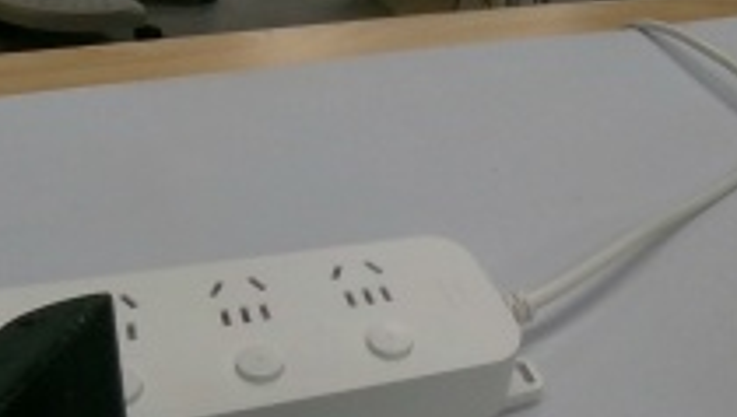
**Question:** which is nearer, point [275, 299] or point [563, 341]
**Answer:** Point [275, 299].

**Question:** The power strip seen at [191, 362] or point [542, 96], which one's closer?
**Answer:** The power strip seen at [191, 362].

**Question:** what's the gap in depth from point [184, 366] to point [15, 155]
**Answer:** 137 millimeters.

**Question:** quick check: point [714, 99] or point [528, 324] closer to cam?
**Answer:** Point [528, 324].

